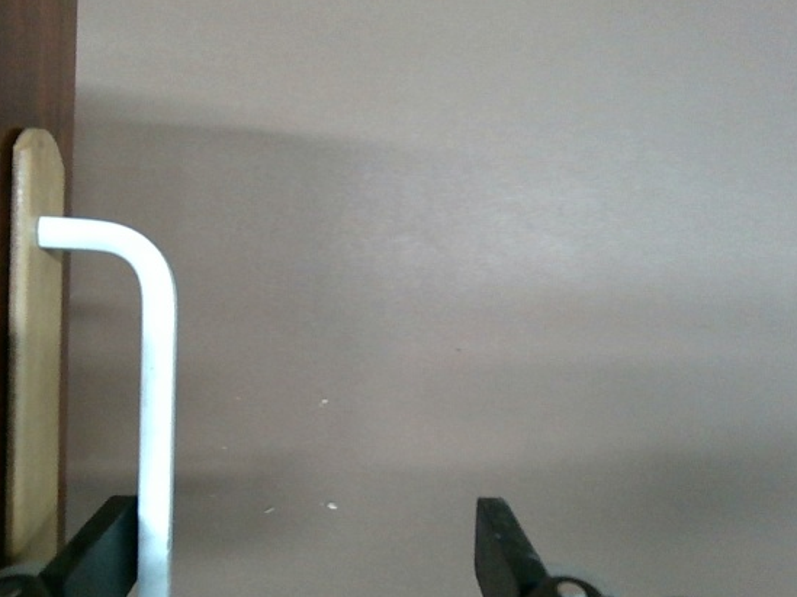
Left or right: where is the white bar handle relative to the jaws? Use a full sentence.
Aligning the TCP with the white bar handle requires a shift to the left.
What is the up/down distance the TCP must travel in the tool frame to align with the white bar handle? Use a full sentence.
In the tool frame, the white bar handle's up/down displacement from the approach line is 8.4 centimetres up.
